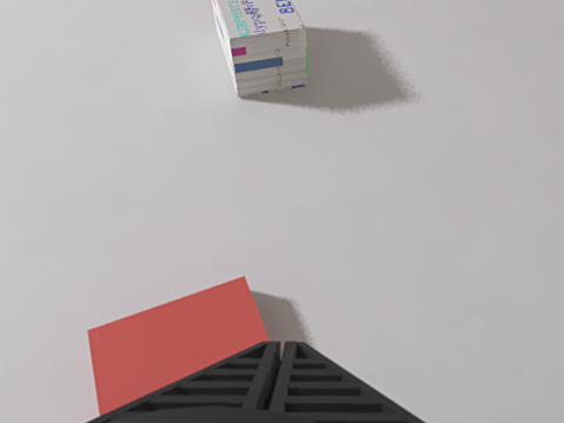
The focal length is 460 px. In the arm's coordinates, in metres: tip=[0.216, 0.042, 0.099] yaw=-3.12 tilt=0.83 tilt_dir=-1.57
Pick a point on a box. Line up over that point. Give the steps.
Box: at (259, 32)
Going straight down, the gripper lands at: (288, 400)
Error right in the picture ≈ -0.021 m
Error up in the picture ≈ 0.157 m
Picture right, in the arm's axes = (cos(yaw), sin(yaw)) = (cos(-3.12), sin(-3.12)) = (-1.000, -0.022)
Picture up, in the arm's axes = (-sin(yaw), cos(yaw)) = (0.022, -1.000)
Move = error right × picture right + error up × picture up = -0.021 × (-1.000, -0.022) + 0.157 × (0.022, -1.000) = (0.024, -0.157) m
Target = tip + move = (0.216, 0.042) + (0.024, -0.157) = (0.240, -0.115) m
Distance to move = √(0.024² + (-0.157)²) = 0.159 m
Already lined up (within 0.02 m)? 0.159 ≥ 0.02, so no
